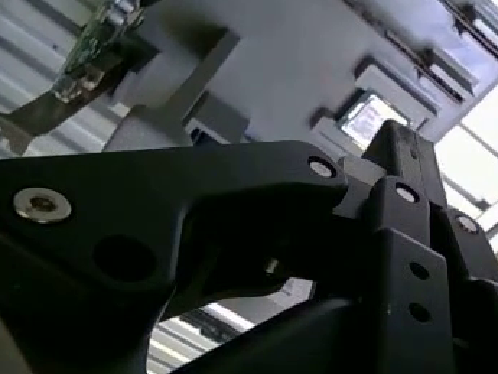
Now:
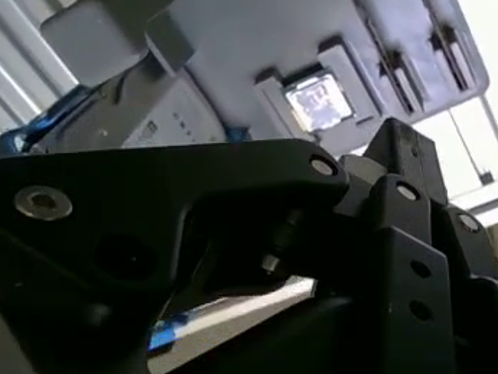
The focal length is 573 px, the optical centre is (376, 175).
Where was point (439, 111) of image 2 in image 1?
[491, 89]
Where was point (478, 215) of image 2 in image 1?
out of view
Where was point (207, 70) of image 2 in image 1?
[263, 131]
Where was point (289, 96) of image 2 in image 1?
[344, 128]
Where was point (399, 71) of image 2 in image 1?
[433, 67]
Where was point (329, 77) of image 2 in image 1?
[373, 97]
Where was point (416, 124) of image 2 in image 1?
[475, 109]
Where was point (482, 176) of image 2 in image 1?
out of view
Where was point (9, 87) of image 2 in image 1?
hidden
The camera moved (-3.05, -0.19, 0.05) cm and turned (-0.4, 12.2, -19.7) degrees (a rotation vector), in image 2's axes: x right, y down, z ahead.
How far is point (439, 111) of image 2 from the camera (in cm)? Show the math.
In image 1: (491, 89)
Lens distortion: small
Corrected for the turn = (491, 89) rotated by (0.4, -12.2, 19.7) degrees = (392, 109)
Parallax in x = 392 - 439 = -47 px
Pixels from centre = 392 - 376 = 16 px
Depth = (focal length * move right - pixels from centre * move ahead) / parallax = (573 * (-3.05) - 16 * 0.05) / (-47) = (-1747.65 - 0.8) / (-47) = -1748.45 / (-47) = 37.2 cm
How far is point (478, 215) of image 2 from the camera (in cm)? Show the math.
In image 1: out of view, so can't triangulate
Depth: about 43.0 cm
